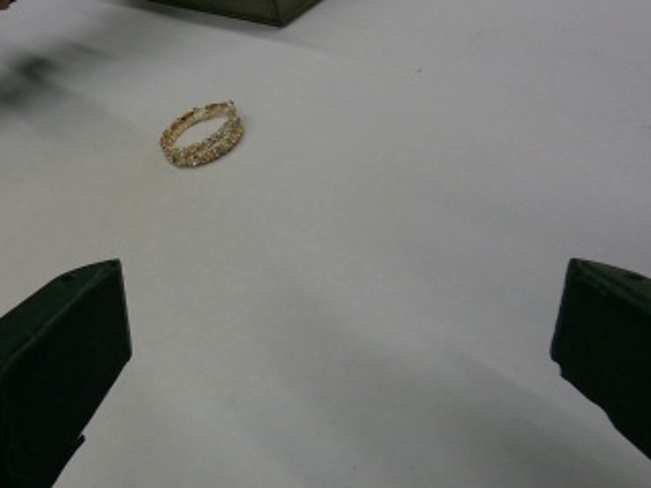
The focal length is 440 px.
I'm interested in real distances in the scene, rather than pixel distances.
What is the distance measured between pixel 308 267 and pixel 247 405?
5.3 cm

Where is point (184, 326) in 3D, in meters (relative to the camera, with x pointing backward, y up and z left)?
(-0.155, -0.030, 0.051)

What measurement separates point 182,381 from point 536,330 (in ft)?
0.364

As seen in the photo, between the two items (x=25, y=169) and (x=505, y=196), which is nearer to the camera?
(x=505, y=196)

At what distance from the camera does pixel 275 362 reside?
141mm

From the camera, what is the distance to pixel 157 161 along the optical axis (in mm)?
225

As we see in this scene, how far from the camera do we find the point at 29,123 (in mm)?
284

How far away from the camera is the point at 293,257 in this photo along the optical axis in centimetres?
16.8

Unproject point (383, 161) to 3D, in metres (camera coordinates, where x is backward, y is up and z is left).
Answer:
(-0.193, 0.036, -0.025)

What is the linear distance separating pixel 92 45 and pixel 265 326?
32.6 cm

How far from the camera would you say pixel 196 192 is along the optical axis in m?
0.203

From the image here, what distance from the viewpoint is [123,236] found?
0.632ft

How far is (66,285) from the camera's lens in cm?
7.3

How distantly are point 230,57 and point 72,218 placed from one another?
0.486 feet

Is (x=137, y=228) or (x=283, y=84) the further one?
(x=283, y=84)

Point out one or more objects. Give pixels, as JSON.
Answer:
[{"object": "bracelet", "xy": [202, 133]}, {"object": "box", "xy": [265, 7]}]

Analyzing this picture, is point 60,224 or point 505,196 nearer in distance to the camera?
point 505,196

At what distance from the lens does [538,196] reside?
0.166m
